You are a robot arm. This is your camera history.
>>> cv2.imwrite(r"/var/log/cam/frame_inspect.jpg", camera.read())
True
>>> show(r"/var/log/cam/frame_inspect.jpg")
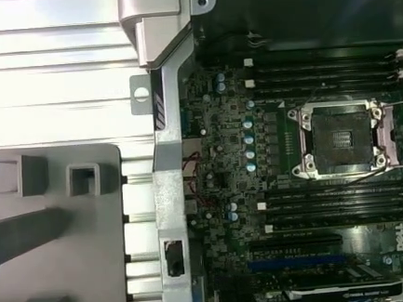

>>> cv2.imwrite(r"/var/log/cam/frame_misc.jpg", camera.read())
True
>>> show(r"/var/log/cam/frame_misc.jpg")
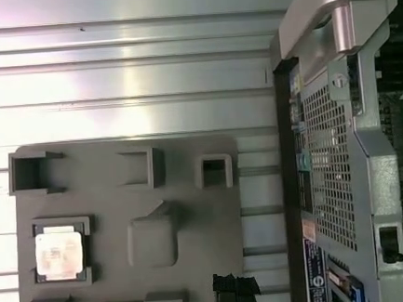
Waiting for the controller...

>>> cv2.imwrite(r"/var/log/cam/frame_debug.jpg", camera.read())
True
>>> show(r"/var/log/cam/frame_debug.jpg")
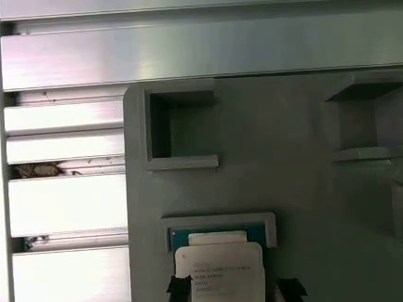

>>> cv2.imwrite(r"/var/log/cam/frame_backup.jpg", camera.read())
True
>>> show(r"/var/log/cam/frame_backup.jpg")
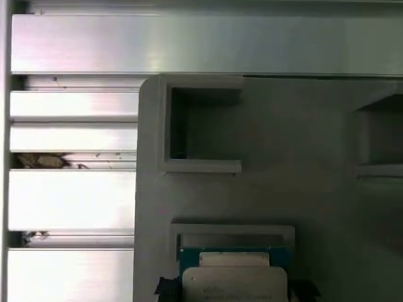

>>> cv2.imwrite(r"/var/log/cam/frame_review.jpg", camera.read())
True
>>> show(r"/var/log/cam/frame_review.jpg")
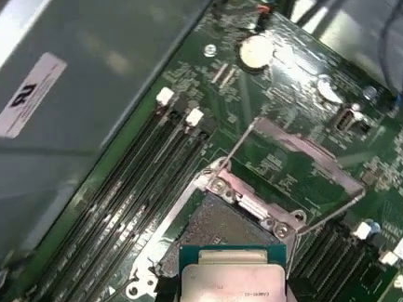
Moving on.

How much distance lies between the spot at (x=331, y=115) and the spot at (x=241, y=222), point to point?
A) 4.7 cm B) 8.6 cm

B)

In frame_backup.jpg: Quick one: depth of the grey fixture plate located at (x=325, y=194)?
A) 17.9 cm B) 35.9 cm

A)

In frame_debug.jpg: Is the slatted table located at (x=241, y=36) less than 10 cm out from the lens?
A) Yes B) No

B)

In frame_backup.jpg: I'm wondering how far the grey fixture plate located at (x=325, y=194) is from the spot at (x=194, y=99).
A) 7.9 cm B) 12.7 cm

A)

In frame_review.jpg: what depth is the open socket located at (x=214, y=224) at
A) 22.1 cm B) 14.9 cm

A)

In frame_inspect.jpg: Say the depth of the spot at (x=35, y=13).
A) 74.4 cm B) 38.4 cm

B)

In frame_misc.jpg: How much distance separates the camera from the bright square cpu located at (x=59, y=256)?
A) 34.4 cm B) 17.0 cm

A)

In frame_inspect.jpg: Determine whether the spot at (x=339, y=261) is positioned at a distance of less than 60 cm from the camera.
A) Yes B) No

A)

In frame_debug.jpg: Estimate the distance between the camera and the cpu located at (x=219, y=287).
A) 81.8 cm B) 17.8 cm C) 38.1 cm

B)

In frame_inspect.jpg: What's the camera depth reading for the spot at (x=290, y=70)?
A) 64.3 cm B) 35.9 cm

B)

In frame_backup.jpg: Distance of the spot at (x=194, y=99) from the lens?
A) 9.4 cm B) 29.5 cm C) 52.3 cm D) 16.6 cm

D)

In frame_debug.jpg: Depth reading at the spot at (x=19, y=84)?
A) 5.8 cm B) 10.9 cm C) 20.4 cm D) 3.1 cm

C)

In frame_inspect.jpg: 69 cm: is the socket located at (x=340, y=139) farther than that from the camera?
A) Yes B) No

B)

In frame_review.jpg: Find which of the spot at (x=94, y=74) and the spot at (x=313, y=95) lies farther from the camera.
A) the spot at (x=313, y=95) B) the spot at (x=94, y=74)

A)

